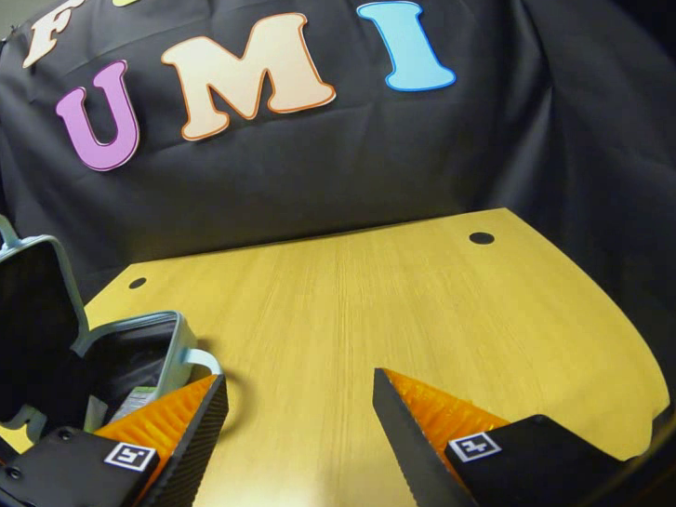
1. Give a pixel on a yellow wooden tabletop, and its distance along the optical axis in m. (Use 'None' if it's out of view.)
(350, 327), 0.450 meters
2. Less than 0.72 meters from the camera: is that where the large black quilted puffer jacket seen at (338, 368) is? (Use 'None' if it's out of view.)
None
